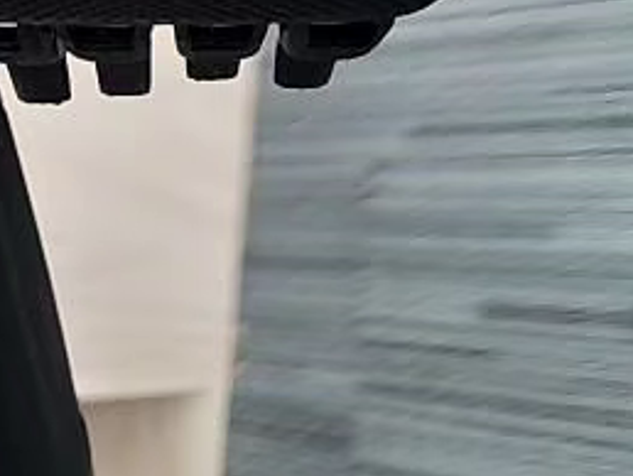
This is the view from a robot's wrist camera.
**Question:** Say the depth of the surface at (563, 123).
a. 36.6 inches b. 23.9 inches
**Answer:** b.

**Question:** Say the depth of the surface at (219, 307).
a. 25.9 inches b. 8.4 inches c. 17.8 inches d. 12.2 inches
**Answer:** a.

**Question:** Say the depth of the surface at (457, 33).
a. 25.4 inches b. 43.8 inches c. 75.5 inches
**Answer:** a.

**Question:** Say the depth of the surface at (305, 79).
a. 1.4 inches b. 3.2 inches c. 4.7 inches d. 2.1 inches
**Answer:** c.

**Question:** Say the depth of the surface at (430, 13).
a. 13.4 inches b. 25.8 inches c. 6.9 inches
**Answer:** b.

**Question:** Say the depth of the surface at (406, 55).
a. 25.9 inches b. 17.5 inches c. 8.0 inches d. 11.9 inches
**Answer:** a.

